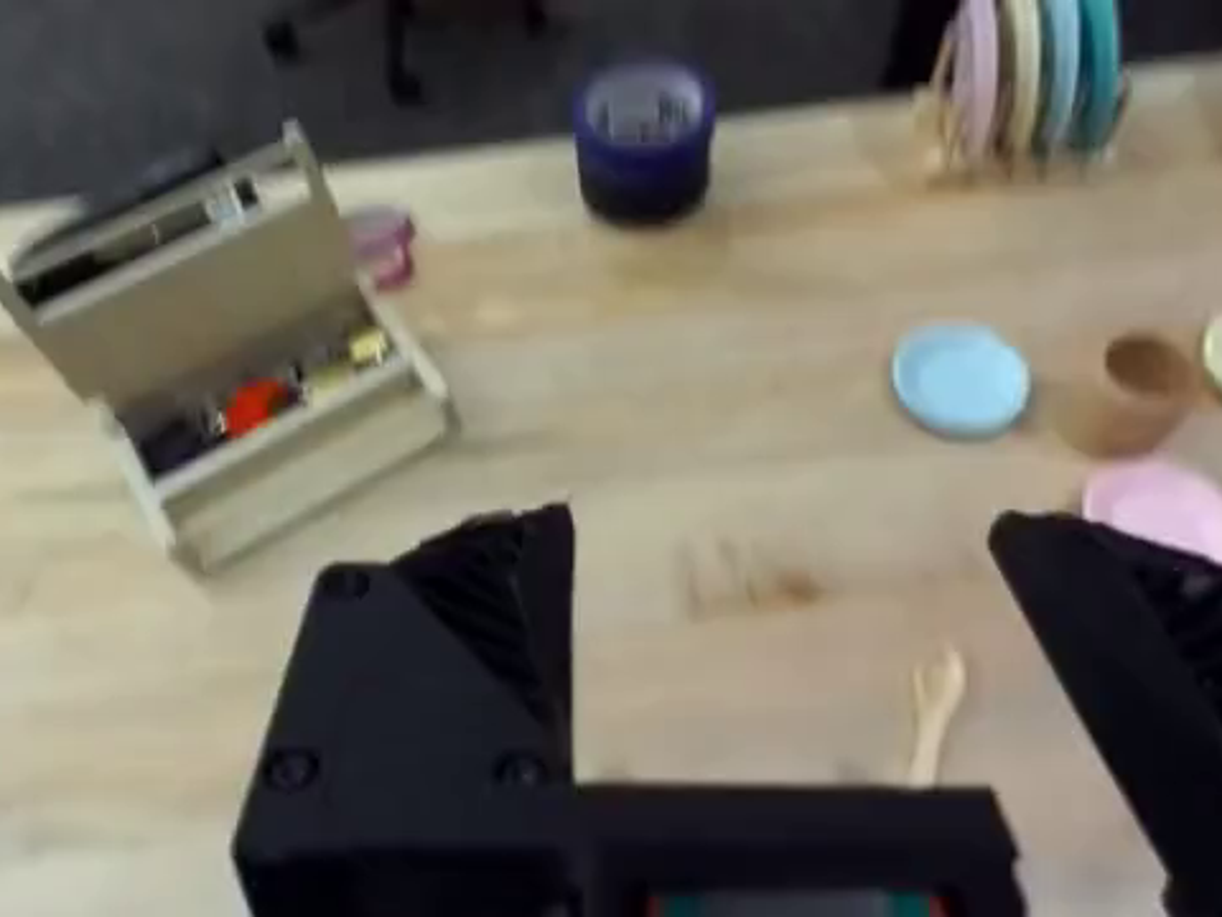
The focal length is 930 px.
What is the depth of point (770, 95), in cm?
203.1
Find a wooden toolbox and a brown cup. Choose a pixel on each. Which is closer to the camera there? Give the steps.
Wooden toolbox: at (189, 301), depth ≈ 54.2 cm
Brown cup: at (1123, 403), depth ≈ 49.2 cm
Depths: 49.2 < 54.2
Closer: brown cup
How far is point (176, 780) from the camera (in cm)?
48.8
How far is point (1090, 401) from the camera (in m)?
0.510
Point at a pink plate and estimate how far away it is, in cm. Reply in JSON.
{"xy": [1151, 497], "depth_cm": 51.5}
